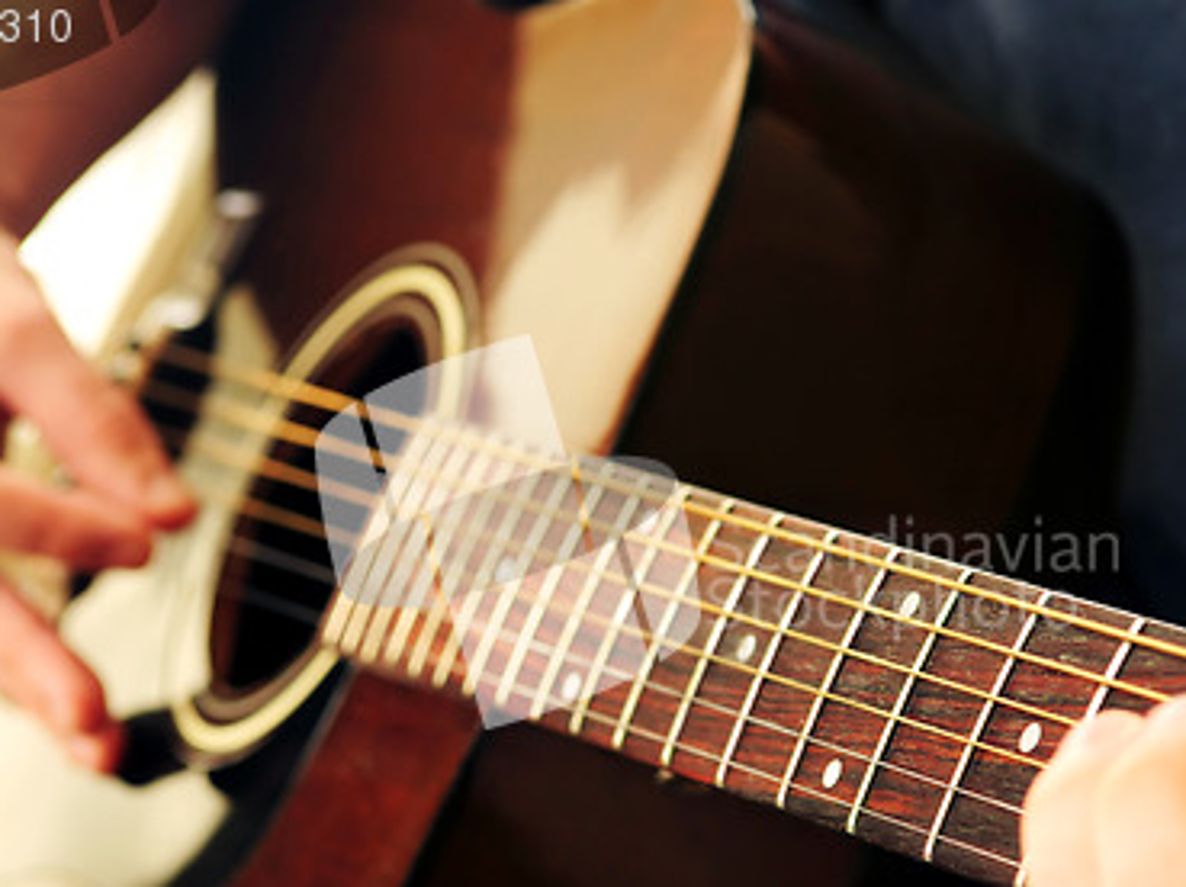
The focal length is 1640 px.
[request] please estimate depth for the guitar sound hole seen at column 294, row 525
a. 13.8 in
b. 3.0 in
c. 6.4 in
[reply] a
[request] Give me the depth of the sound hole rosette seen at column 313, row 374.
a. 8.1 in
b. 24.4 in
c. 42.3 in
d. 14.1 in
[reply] d
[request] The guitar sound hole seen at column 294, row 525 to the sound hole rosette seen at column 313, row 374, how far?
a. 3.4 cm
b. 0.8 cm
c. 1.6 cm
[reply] a
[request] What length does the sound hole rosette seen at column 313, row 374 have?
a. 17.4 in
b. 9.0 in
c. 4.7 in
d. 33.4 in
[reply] c
